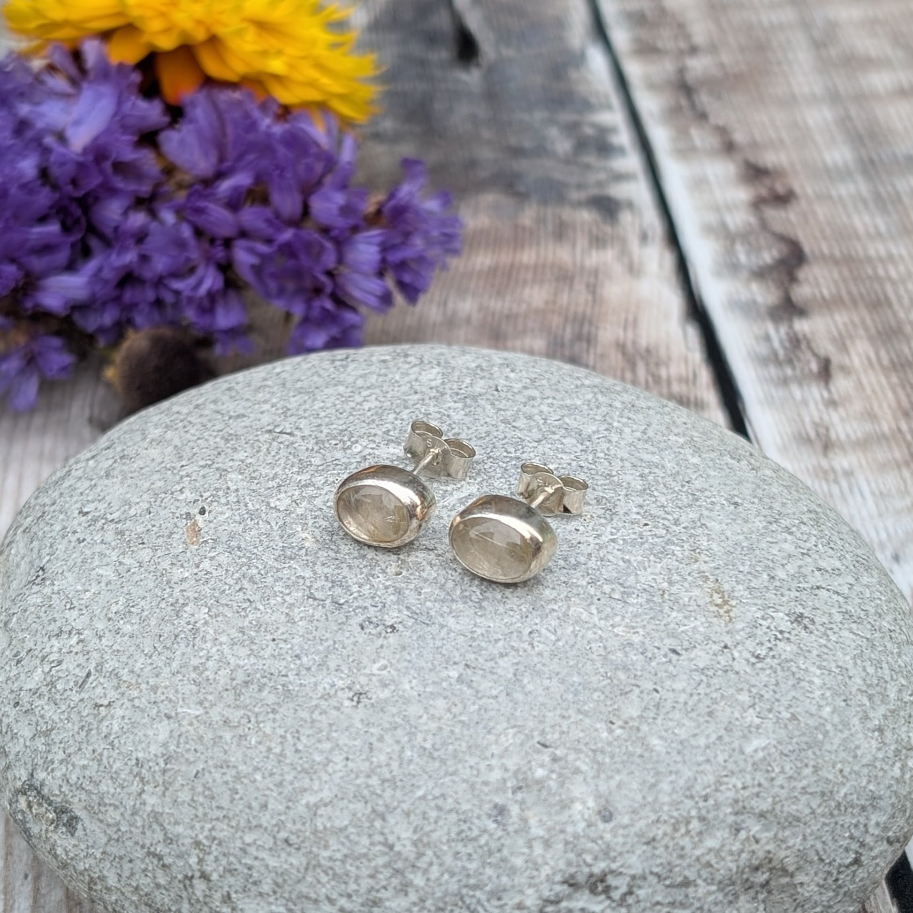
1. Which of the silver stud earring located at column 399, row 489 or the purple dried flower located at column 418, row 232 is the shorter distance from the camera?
The silver stud earring is closer to the camera.
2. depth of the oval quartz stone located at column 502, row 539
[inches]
The depth is 5.3 inches.
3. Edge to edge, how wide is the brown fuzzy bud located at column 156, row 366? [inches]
Roughly 0.4 inches.
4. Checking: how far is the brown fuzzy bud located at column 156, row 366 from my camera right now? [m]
0.179 meters from the camera.
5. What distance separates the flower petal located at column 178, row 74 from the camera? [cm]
I'd estimate 18.4 centimeters.
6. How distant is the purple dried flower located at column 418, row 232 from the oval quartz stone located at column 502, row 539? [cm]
I get 5.8 centimeters.
